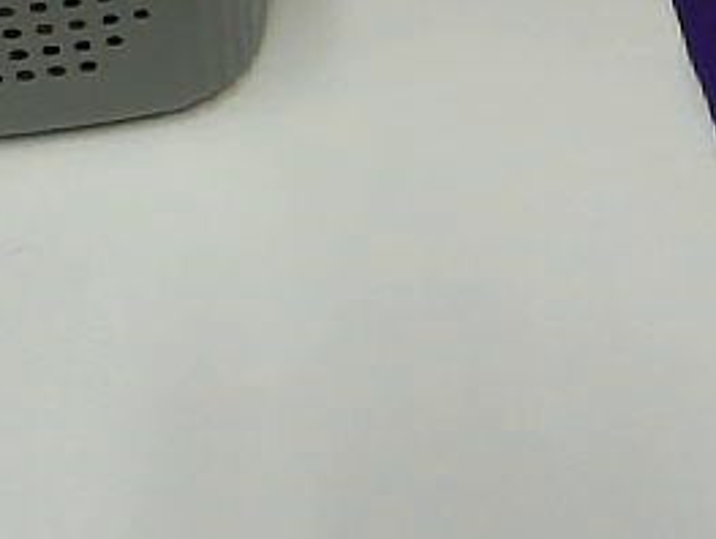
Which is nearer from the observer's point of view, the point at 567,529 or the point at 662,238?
the point at 567,529

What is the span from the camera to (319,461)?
15.62 inches

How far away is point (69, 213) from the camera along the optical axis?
44.8cm

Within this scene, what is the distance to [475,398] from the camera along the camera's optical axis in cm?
40.6

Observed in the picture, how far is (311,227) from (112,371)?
7.9 centimetres

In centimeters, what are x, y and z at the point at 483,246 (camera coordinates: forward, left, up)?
(43.6, -4.0, 0.8)

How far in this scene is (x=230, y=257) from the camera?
437 mm

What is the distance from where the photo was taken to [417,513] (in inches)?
15.24

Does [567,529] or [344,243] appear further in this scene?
[344,243]

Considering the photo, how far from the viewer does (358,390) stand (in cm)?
40.8

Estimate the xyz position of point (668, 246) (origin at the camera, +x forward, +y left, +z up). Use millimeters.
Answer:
(434, -99, 8)

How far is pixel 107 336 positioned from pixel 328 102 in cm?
11.6

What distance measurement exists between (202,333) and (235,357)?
1.4cm

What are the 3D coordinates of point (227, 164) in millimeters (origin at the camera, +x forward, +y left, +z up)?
(457, 45, 36)

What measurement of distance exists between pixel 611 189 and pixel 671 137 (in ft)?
0.102

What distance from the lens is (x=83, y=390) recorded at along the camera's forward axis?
1.350 feet

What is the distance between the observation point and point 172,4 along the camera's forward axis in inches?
16.54

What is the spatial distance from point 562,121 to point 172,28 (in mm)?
138

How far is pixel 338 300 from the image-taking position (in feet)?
1.397
